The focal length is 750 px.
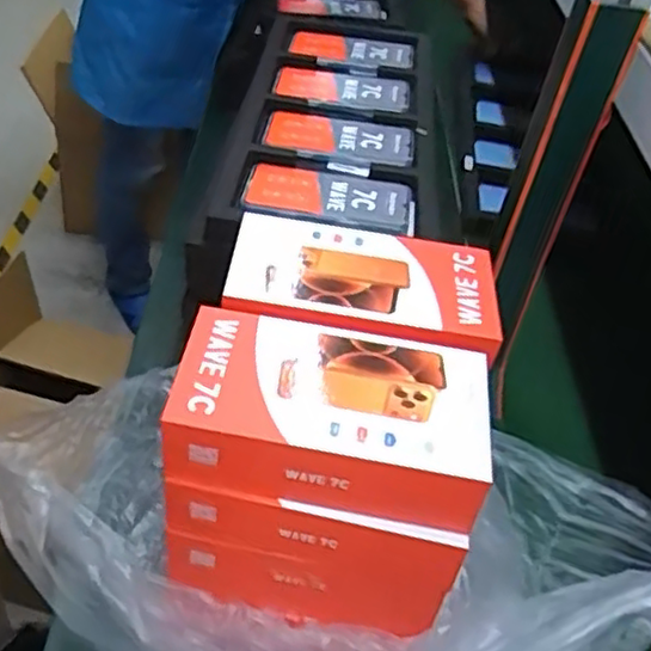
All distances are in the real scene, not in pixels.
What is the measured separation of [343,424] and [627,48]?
1.251 feet

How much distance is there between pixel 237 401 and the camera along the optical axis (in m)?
0.432

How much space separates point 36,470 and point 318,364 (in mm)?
375

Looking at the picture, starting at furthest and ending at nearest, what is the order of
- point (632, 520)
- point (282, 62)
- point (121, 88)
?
point (121, 88), point (282, 62), point (632, 520)

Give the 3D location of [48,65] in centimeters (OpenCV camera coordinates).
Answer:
(-67.2, -63.0, 172.7)

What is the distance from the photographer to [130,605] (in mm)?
546

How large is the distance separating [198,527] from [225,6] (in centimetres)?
96.0

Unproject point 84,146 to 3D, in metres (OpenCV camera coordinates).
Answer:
(-0.578, -0.428, 1.731)

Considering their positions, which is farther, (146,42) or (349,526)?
(146,42)

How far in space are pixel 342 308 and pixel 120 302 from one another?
145.7 centimetres

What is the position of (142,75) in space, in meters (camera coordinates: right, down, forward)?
(-0.349, -0.477, 1.376)

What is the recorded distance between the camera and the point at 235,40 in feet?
4.032

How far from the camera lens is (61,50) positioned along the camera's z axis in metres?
1.720

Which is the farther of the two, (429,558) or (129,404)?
(129,404)

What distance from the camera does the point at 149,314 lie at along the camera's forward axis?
2.615ft

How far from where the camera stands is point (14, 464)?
0.691 m

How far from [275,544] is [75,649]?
9.07 inches

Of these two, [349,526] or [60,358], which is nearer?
[349,526]

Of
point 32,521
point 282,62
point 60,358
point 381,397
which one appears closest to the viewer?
point 381,397

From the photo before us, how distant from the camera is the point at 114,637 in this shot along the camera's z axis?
590mm

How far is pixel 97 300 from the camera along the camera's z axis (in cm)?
185.7

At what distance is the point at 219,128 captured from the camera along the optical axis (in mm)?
1399

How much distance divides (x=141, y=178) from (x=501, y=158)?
0.843 m
